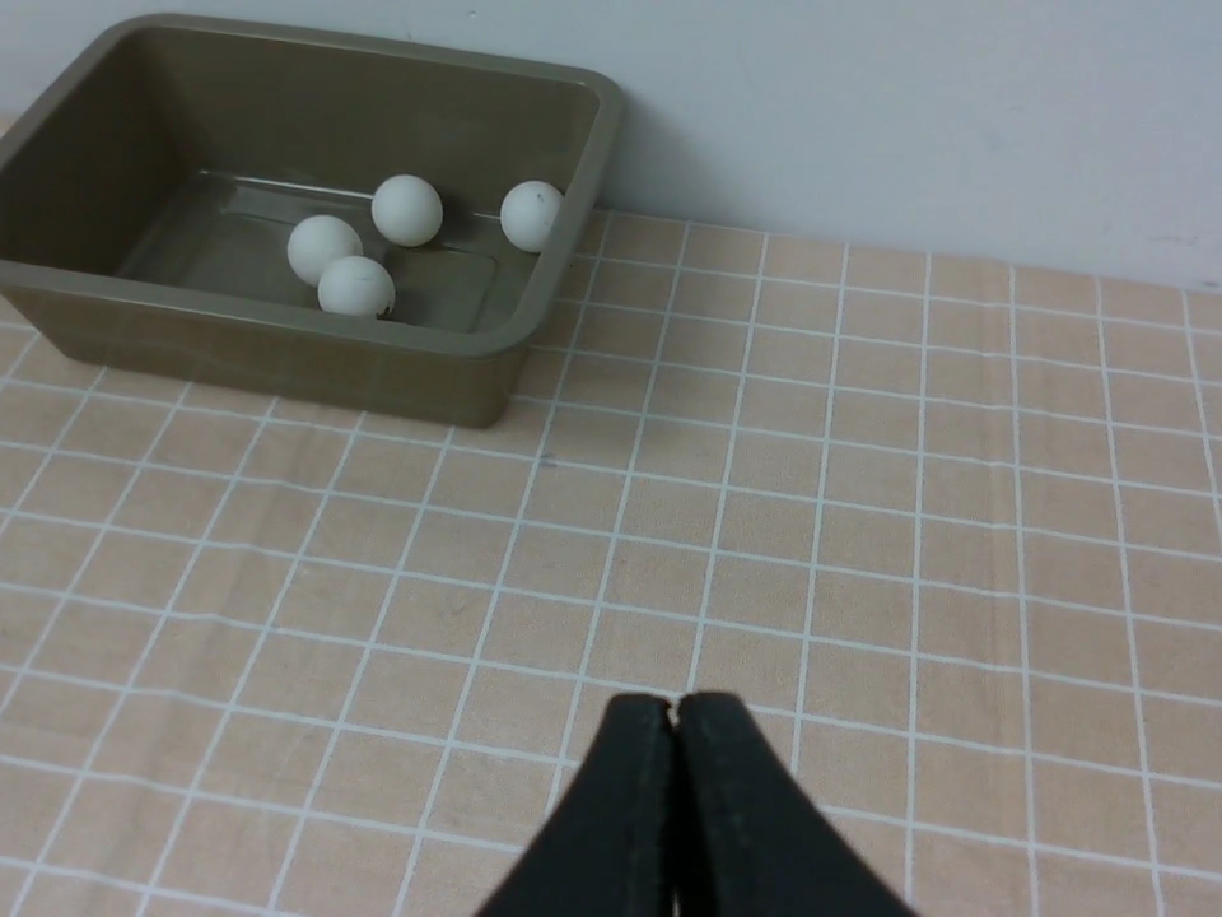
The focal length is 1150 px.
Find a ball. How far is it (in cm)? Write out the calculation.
Location: (404, 199)
Edges: (407, 175), (407, 246)
Size in pixels = 246 - 175 = 71 px
Actual size ≈ 4.0 cm
Distance from the camera = focal length × actual size / size in pixels = 1150 × 4.0 / 71 = 64.8 cm
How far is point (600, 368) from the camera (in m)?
0.62
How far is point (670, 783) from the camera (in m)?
0.10
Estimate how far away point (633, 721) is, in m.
0.11
